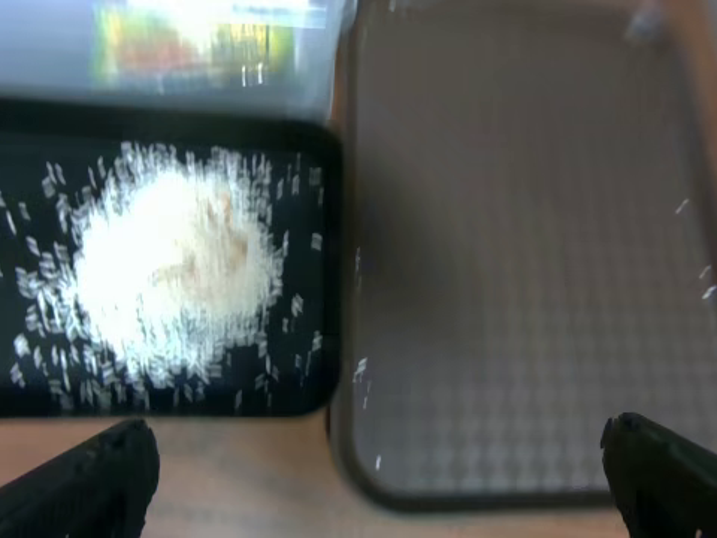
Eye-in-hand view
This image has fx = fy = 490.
The side offset from the fingertips to the black tray at 3,135 works out to 24.2 centimetres to the left.
The forward offset of the black tray at 3,135 from the gripper's fingertips along the tool axis is 24.6 centimetres.
